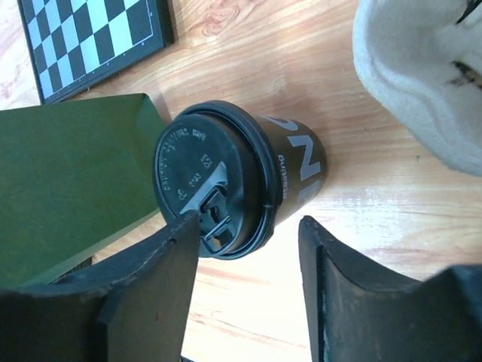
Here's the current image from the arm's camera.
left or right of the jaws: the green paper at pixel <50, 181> For the green paper at pixel <50, 181>, it's left.
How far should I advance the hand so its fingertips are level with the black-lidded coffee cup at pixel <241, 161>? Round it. 2cm forward.
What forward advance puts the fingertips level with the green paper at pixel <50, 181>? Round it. The green paper at pixel <50, 181>: 7cm.
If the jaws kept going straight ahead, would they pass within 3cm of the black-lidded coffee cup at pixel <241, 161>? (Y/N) Y
